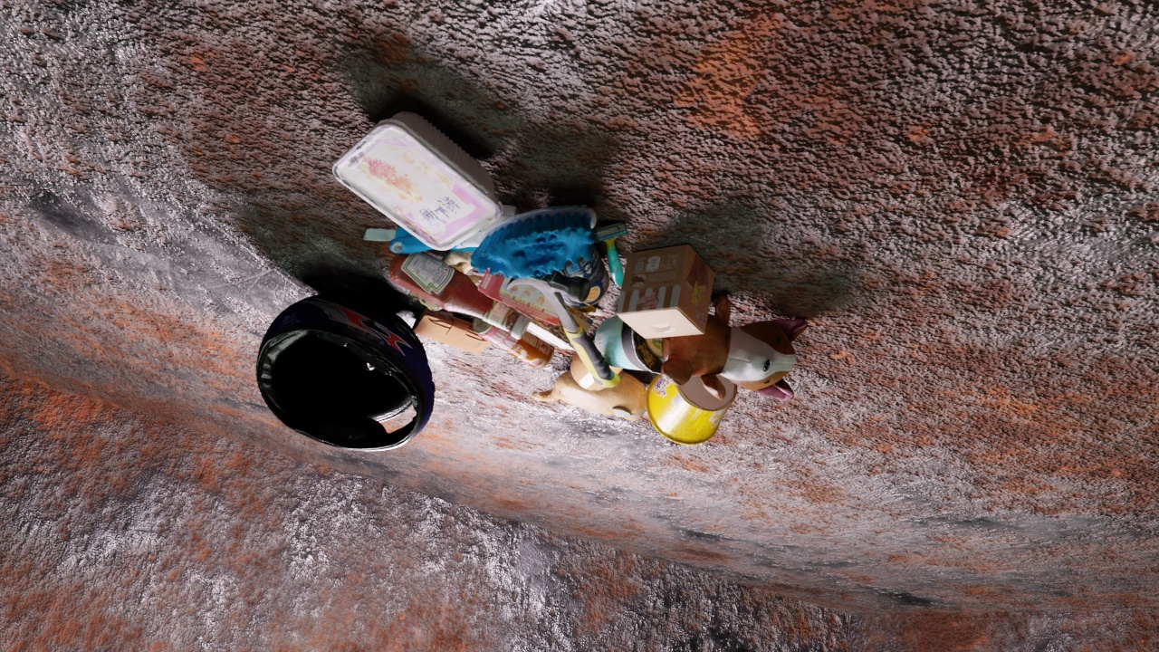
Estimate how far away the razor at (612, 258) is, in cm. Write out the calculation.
Edge pixels: (607, 225), (622, 286)
Actual size across the line of sight ≈ 8.3 cm
Apparent size = √((622 - 607)² + (286 - 225)²) = 63 px
Focal length ≈ 830 px
Depth = focal length × actual size / apparent size = 830 × 8.3 / 63 = 109.3 cm
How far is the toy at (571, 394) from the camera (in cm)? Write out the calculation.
Edge pixels: (532, 393), (642, 416)
Actual size across the line of sight ≈ 20.5 cm
Apparent size = √((642 - 532)² + (416 - 393)²) = 112 px
Depth = focal length × actual size / apparent size = 830 × 20.5 / 112 = 151.9 cm
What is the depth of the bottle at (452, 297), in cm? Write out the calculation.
Edge pixels: (392, 260), (523, 334)
Actual size across the line of sight ≈ 20.9 cm
Apparent size = √((523 - 392)² + (334 - 260)²) = 150 px
Depth = focal length × actual size / apparent size = 830 × 20.9 / 150 = 115.6 cm
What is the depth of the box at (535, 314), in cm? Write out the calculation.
Edge pixels: (483, 276), (587, 329)
Actual size across the line of sight ≈ 17.6 cm
Apparent size = √((587 - 483)² + (329 - 276)²) = 117 px
Depth = focal length × actual size / apparent size = 830 × 17.6 / 117 = 124.9 cm
